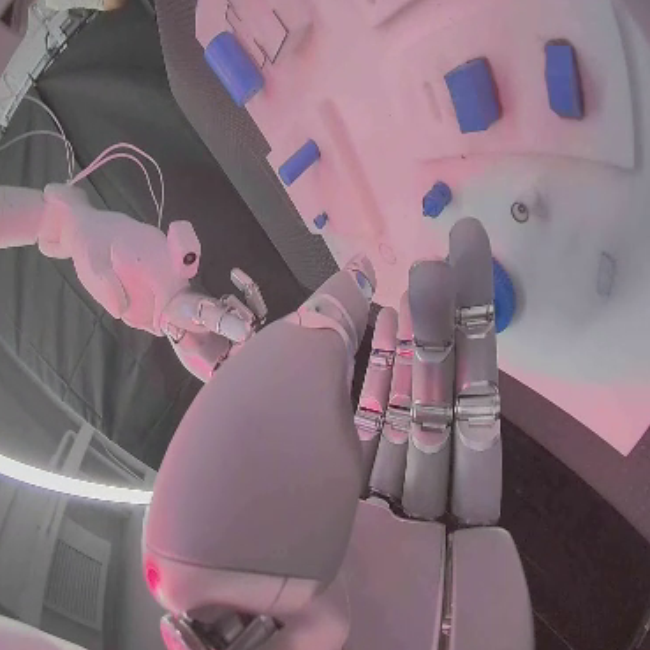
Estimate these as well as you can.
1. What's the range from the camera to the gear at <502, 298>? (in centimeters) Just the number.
13.5
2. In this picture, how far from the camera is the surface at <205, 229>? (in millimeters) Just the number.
999
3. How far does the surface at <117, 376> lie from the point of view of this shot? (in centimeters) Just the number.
94.3
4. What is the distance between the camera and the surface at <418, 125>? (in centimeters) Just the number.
11.6
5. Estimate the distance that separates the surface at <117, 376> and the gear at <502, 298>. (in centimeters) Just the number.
146.2
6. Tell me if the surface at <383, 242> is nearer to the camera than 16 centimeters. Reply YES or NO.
NO.
